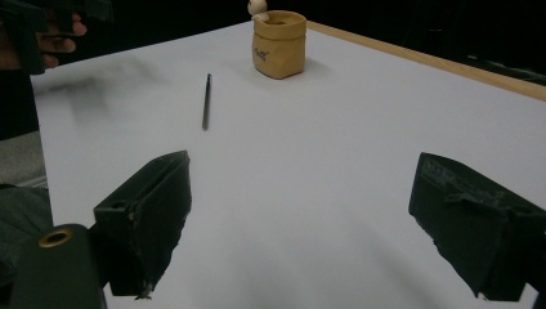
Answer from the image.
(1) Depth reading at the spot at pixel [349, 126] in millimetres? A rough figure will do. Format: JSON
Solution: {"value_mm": 310}
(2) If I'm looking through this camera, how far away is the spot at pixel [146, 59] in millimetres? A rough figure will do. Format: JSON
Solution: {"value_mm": 497}
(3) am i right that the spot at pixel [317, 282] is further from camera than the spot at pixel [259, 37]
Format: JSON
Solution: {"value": false}
